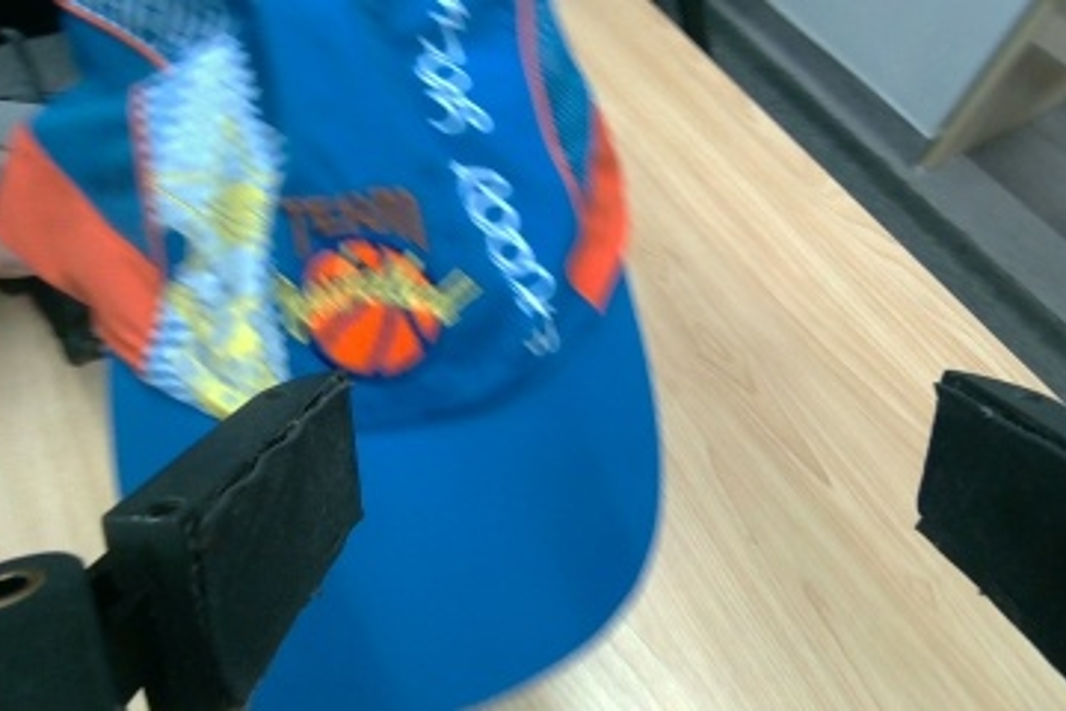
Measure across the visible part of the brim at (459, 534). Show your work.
Actual size ~ 6.7 cm
Edge pixels: (401, 430), (537, 670)
Size in the image = sqrt((537 - 401)**2 + (670 - 430)**2) = 276 px
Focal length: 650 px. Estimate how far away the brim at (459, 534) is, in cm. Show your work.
Distance = focal length * actual size / size in the image = 650 * 6.7 / 276 = 15.8 cm
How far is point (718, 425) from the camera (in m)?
0.398
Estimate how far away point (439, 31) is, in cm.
16.8
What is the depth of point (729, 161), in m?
0.521
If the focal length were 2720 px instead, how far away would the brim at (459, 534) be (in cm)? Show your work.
Distance = focal length * actual size / size in the image = 2720 * 6.7 / 276 = 66.0 cm
